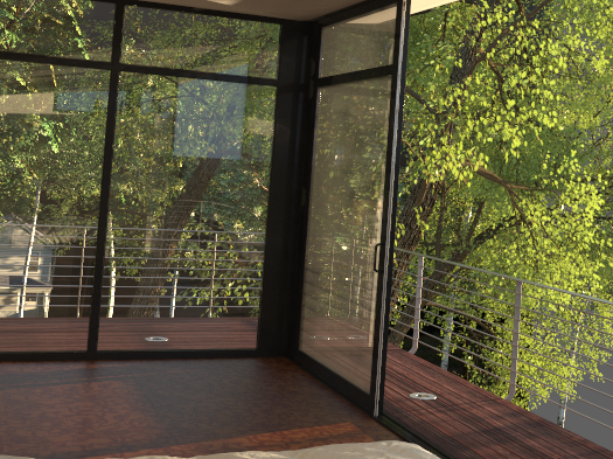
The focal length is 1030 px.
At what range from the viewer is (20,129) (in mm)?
7230

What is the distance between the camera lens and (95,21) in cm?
730

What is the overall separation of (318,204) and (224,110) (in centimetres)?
100

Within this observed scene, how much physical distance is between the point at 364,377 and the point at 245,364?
147 cm

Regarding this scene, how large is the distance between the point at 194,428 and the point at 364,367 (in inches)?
42.4

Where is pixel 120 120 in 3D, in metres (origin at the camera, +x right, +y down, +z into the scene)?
(-1.27, -0.76, 7.40)

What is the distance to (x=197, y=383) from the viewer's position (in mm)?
6842

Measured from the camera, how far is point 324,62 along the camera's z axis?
7.34 metres

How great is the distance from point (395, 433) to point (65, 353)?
8.89 feet

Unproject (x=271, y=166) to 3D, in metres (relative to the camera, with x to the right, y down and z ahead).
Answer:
(-0.25, -0.47, 7.73)

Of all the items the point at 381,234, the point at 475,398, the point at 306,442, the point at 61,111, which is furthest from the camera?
the point at 61,111

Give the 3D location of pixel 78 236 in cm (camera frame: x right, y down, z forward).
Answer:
(-152, 3, 739)

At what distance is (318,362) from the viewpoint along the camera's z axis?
710 centimetres

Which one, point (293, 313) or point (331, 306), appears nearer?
point (331, 306)

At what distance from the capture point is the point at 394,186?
6068 millimetres

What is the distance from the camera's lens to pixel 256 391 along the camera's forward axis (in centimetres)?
666

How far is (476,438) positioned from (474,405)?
0.79 meters

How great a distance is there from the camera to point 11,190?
725 centimetres

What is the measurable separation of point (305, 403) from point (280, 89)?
2.45 m

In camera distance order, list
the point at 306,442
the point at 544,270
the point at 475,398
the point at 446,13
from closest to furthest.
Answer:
1. the point at 306,442
2. the point at 475,398
3. the point at 544,270
4. the point at 446,13

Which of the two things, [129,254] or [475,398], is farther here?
[129,254]

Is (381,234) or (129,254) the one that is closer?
(381,234)

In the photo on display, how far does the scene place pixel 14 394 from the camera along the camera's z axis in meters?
6.40
